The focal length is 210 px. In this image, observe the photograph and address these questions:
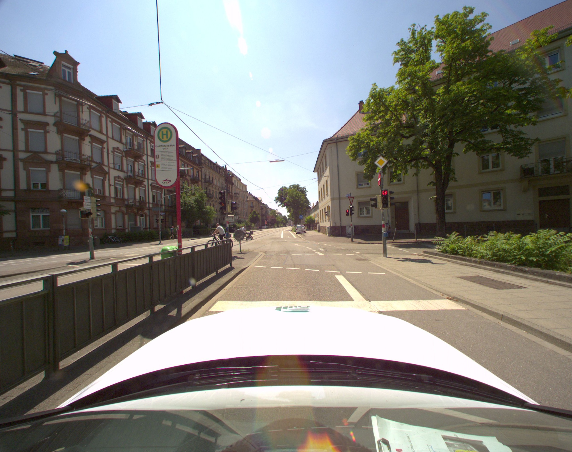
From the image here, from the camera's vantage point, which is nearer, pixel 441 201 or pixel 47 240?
pixel 441 201

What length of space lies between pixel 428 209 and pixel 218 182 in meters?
55.7

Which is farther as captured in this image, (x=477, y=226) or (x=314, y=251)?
(x=477, y=226)

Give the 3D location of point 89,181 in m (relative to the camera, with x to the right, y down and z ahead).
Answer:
(-21.63, -4.64, 23.08)

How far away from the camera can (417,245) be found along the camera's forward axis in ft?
44.1

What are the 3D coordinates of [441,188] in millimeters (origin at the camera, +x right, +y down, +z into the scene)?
(11119, -2629, 15685)

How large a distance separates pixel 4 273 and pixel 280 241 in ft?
53.8

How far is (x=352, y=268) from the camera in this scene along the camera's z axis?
7.46 m

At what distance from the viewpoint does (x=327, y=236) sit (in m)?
23.8

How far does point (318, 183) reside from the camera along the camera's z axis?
35.0 meters

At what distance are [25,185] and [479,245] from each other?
33.8 meters

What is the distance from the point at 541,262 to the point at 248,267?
841 centimetres

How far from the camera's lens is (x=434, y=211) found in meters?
19.1

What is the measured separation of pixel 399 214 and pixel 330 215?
6.80 m

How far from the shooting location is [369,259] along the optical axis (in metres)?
9.35

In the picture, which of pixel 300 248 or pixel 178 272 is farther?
pixel 300 248

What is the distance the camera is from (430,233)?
19.0 m

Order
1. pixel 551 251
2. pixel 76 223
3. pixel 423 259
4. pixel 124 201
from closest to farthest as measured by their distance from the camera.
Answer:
pixel 551 251
pixel 423 259
pixel 76 223
pixel 124 201

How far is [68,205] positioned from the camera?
2140cm

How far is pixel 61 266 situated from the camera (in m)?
9.28

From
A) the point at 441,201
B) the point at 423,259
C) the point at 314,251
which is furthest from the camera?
the point at 441,201

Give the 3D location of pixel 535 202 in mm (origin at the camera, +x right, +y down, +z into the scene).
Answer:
(17591, -1539, 15311)

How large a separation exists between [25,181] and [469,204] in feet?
130
